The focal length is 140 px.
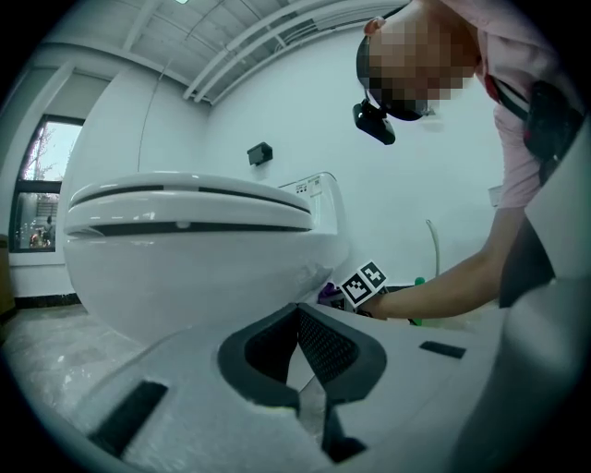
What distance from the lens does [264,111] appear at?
3.348ft

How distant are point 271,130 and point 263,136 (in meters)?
0.08

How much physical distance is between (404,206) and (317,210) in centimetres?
50.4

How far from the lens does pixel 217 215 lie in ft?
0.36

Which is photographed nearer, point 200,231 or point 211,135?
point 200,231

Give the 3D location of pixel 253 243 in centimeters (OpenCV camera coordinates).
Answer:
(-4.4, 0.8, 14.4)

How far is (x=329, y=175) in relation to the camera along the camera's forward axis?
0.47 metres

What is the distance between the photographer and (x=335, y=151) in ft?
2.47

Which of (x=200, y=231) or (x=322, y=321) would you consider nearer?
(x=322, y=321)

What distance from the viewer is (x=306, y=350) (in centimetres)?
8.8

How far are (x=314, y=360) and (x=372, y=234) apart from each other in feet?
2.37

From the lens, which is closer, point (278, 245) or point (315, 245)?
point (278, 245)

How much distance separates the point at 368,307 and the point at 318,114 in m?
1.14

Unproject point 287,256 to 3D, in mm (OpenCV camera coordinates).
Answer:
(-10, 28, 190)

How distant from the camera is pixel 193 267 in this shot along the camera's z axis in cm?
10.0

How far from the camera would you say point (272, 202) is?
165mm

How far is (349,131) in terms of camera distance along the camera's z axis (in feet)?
2.31
